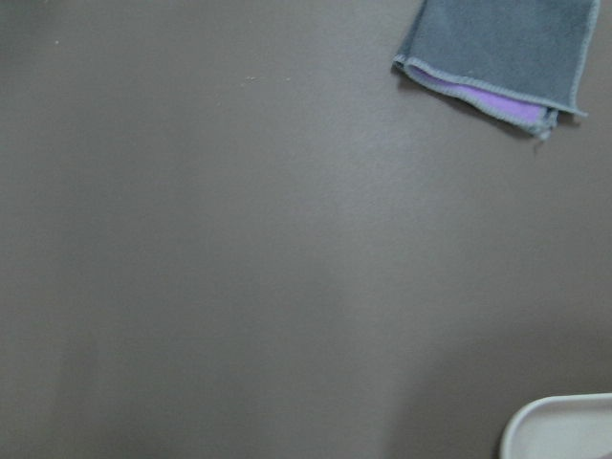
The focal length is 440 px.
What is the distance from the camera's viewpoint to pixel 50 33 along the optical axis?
0.329 m

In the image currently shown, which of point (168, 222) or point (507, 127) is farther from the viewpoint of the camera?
point (507, 127)

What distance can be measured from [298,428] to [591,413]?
0.565 feet

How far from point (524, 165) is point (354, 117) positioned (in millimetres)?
124

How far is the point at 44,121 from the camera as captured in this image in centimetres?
30.8

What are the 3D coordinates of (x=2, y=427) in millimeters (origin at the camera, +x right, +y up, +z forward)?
(-174, -115, 251)

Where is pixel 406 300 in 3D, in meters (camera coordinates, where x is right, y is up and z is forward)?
(0.063, -0.046, 0.279)

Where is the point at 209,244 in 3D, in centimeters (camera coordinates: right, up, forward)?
(-6.3, -1.1, 28.6)

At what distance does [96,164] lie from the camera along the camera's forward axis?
30.0cm

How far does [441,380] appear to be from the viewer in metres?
0.266

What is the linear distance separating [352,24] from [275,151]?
0.400 feet

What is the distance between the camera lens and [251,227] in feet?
0.952

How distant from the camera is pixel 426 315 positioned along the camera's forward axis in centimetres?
27.7

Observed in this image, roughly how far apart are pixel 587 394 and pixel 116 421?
27.8 cm

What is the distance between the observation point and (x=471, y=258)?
289 millimetres

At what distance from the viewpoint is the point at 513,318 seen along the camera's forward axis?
278 mm

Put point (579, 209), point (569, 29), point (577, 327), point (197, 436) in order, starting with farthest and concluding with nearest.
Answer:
point (569, 29) → point (579, 209) → point (577, 327) → point (197, 436)

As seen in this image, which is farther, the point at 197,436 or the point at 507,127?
the point at 507,127

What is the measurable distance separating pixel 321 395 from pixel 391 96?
0.692 feet

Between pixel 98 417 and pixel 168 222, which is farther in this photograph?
pixel 168 222

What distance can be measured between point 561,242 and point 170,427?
27.2 centimetres

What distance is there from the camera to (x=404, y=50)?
1.064 ft

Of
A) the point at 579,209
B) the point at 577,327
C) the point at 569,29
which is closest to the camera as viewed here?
the point at 577,327
